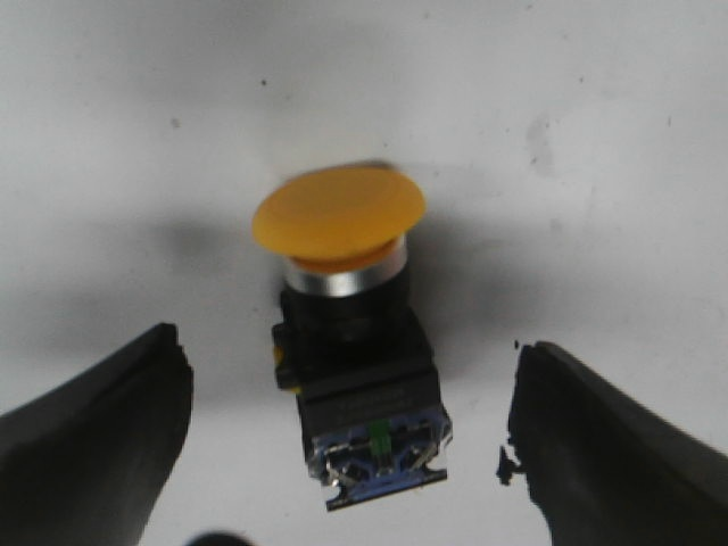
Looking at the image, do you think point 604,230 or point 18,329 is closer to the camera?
point 18,329

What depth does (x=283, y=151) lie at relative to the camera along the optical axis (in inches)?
5.42

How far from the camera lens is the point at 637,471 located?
0.075m

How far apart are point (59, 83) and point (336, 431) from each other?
0.338 ft

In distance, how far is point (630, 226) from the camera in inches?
6.45

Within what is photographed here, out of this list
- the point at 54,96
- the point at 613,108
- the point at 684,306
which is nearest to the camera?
the point at 54,96

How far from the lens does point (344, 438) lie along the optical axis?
14.2 centimetres

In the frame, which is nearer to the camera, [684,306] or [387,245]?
[387,245]

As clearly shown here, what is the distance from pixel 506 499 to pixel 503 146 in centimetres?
12.2

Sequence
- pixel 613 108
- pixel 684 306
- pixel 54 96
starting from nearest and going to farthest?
pixel 54 96 < pixel 613 108 < pixel 684 306

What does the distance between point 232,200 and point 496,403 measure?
0.103 metres

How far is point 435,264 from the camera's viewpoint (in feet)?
0.511

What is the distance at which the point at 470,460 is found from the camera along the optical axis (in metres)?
0.183

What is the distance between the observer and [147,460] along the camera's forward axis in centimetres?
9.1

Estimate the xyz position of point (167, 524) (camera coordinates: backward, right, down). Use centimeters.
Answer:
(-16.9, -5.9, 8.3)

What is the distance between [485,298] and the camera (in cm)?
16.3

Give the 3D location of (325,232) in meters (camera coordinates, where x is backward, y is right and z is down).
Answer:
(-0.127, -0.009, -0.003)

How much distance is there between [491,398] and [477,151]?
79 mm

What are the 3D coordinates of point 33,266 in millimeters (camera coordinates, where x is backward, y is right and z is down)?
(-136, -80, 5)

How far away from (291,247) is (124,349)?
46 mm

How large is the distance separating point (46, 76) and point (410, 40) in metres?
0.082

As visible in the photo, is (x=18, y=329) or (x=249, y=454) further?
(x=249, y=454)

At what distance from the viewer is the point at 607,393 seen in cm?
8.6
